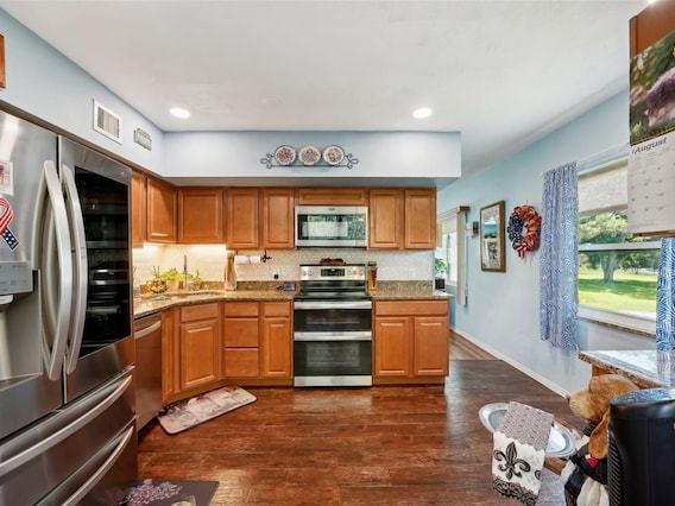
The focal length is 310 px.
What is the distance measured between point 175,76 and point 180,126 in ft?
3.09

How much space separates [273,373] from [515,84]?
329cm

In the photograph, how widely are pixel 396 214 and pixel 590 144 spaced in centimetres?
184

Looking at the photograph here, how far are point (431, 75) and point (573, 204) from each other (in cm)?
189

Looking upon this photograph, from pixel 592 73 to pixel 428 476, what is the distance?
9.73ft

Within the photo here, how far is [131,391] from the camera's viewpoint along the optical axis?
174cm

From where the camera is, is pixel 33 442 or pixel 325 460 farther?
pixel 325 460

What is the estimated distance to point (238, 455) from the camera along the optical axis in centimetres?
214

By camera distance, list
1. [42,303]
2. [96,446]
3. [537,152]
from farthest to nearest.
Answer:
[537,152], [96,446], [42,303]

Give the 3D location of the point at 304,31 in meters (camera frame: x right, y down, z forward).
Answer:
(-0.19, -1.28, 1.79)

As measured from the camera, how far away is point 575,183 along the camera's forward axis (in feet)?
9.59

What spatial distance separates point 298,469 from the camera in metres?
2.00

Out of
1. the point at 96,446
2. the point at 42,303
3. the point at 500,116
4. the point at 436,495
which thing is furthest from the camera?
the point at 500,116

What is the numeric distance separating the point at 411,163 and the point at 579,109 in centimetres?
150

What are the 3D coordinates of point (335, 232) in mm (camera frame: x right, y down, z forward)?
(-23, -231, 3434)

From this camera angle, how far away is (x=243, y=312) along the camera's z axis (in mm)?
3170

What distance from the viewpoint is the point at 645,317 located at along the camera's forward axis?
7.80ft

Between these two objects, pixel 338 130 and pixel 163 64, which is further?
pixel 338 130

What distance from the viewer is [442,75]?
7.25 ft

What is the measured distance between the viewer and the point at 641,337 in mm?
2376

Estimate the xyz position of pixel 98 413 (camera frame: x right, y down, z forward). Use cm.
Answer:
(-112, 75, 143)

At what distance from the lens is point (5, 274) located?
103cm

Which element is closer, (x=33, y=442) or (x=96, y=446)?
(x=33, y=442)
